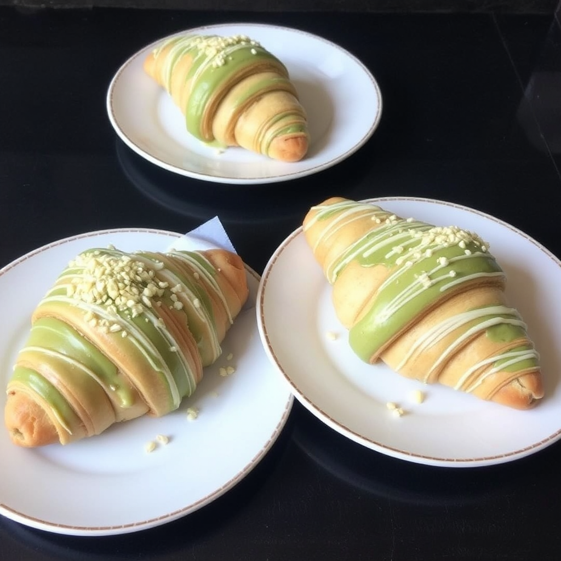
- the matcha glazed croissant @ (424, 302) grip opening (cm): 9
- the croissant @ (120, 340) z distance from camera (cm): 49
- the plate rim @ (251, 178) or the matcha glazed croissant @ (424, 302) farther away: plate rim
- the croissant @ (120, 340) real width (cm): 9
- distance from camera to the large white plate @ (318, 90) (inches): 29
